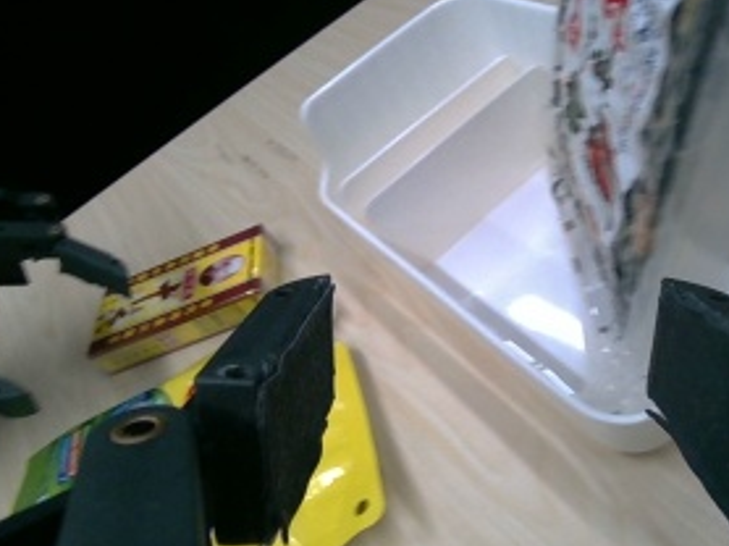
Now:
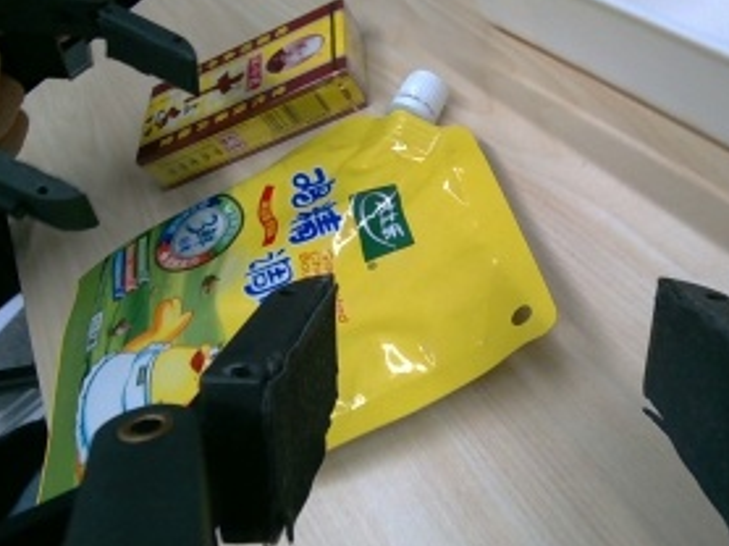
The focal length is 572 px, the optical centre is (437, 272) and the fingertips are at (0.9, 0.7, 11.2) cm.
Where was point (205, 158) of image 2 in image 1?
[146, 351]
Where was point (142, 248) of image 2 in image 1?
[87, 436]
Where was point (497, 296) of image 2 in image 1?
[347, 490]
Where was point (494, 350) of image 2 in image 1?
[341, 534]
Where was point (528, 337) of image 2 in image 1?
[363, 525]
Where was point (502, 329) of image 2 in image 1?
[347, 518]
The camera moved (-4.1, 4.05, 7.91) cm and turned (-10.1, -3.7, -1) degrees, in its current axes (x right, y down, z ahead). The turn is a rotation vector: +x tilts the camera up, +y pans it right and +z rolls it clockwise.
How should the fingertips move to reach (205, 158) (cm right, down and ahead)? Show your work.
Match in image 1: (146, 351)
Lens distortion: small
With the camera's turn undone = (146, 351) rotated by (10.1, 3.7, 1) degrees = (193, 244)
Parallax in y = 244 - 158 = 86 px
Pixels from centre = 244 - 272 = -28 px
Depth = (focal length · move down - pixels from centre · move ahead) / parallax = (572 · 4.05 - (-28) · 7.91) / 86 = (2316.6 - (-221.48)) / 86 = 2538.08 / 86 = 29.5 cm
Right of the camera = (x - centre x) · depth / focal length = (205 - 437) · 29.5 / 572 = -12.0 cm
Down from the camera = (y - centre y) · depth / focal length = (158 - 272) · 29.5 / 572 = -5.9 cm
Offset = (right, down, depth) - fingertips = (-12.0, -5.9, 29.5) - (0.9, 0.7, 11.2) = (-12.9, -6.6, 18.3) cm
Between the fingers? no
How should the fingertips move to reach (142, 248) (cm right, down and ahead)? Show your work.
Match in image 1: (87, 436)
Lens distortion: small
With the camera's turn undone = (87, 436) rotated by (10.1, 3.7, 1) degrees = (144, 322)
Parallax in y = 322 - 248 = 74 px
Pixels from centre = 322 - 272 = 50 px
Depth = (focal length · move down - pixels from centre · move ahead) / parallax = (572 · 4.05 - 50 · 7.91) / 74 = (2316.6 - 395.5) / 74 = 1921.1 / 74 = 26.0 cm
Right of the camera = (x - centre x) · depth / focal length = (142 - 437) · 26.0 / 572 = -13.4 cm
Down from the camera = (y - centre y) · depth / focal length = (248 - 272) · 26.0 / 572 = -1.1 cm
Offset = (right, down, depth) - fingertips = (-13.4, -1.1, 26.0) - (0.9, 0.7, 11.2) = (-14.3, -1.8, 14.8) cm
Between the fingers? no
